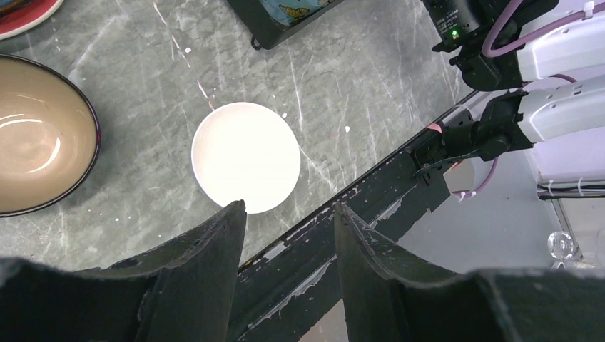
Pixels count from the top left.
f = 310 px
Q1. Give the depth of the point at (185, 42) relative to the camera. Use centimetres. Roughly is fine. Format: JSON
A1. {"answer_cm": 37}

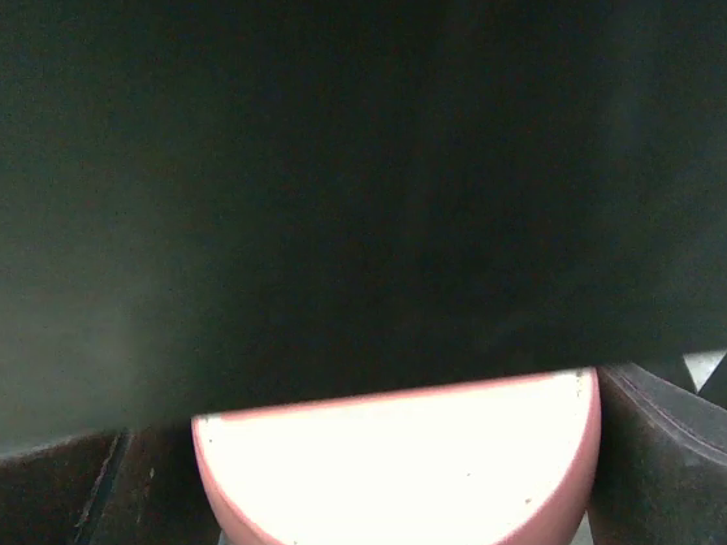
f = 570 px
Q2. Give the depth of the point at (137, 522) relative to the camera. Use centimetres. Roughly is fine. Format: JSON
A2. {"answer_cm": 9}

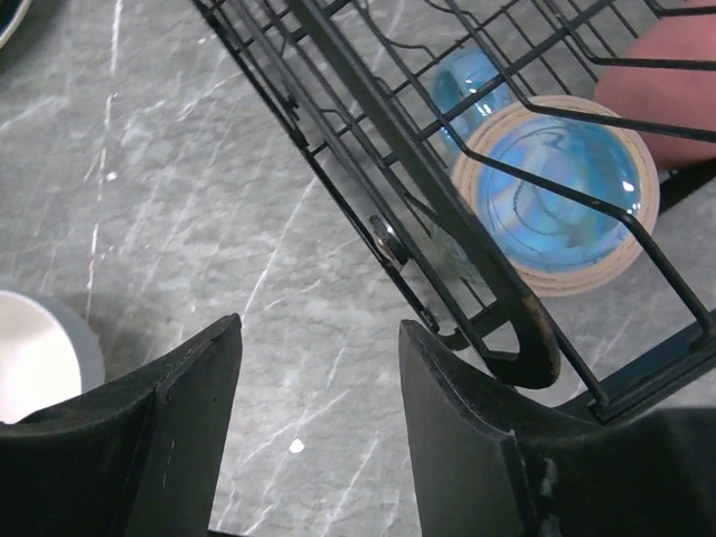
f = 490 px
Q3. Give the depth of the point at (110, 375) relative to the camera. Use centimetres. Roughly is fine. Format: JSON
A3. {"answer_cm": 36}

